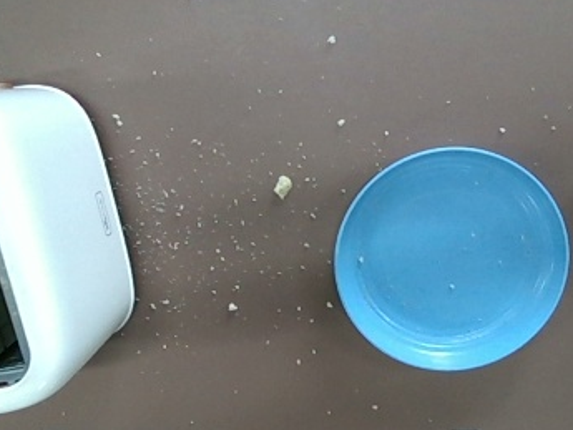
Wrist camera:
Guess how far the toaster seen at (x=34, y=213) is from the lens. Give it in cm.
about 43.1 cm

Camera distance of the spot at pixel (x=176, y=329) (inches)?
about 23.6 in

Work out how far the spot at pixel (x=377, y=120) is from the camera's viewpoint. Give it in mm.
about 543 mm

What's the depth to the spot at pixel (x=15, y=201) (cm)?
about 42.1 cm

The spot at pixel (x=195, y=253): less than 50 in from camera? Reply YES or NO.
YES

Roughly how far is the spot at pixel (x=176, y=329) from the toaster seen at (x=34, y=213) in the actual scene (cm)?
about 21.1 cm

